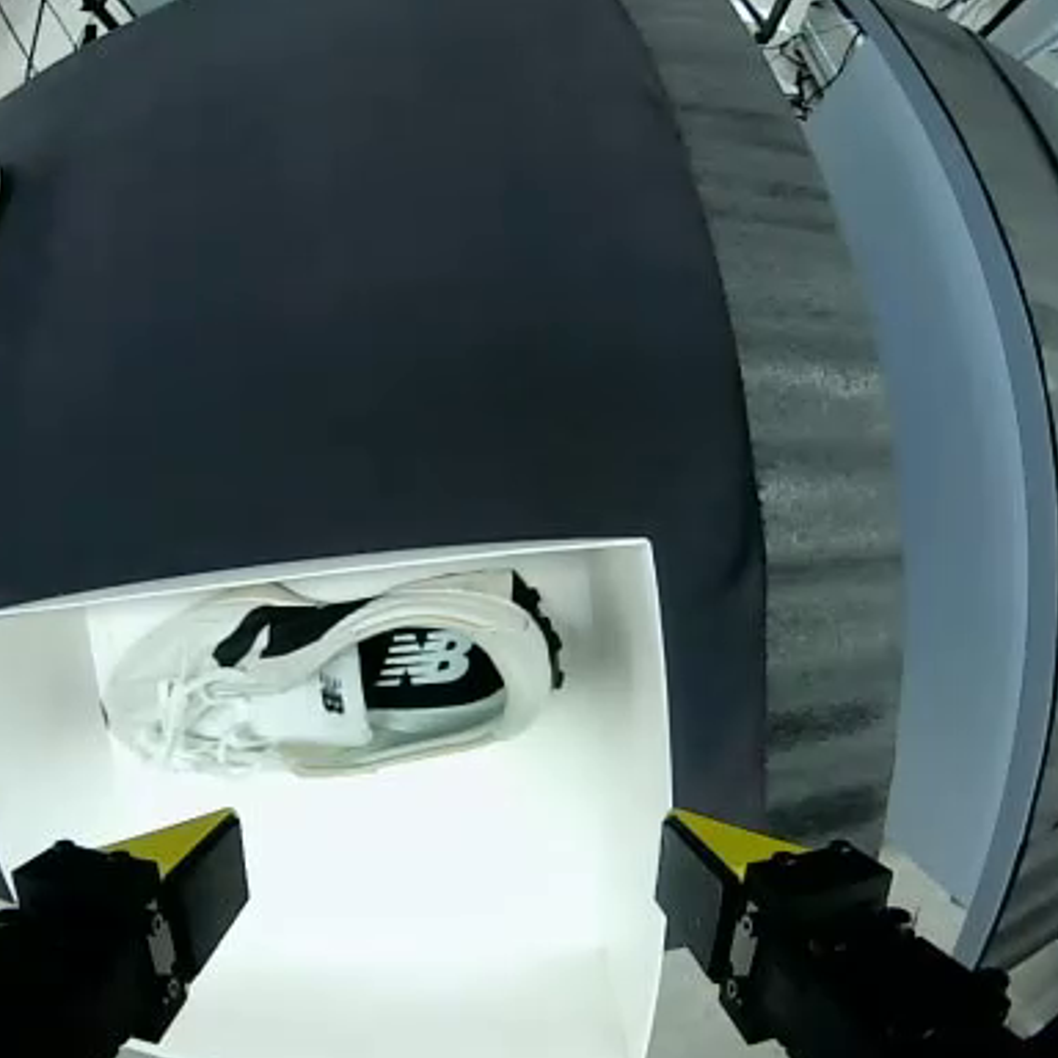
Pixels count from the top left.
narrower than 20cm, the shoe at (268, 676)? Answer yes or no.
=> Yes
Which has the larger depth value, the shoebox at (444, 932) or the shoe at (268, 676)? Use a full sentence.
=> Looking at the shoebox at (444, 932) and the shoe at (268, 676), the one further back is the shoebox.
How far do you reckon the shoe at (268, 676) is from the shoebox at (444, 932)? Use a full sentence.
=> In the real scene, the shoe at (268, 676) and the shoebox at (444, 932) are separated by 0.240m, point to point.
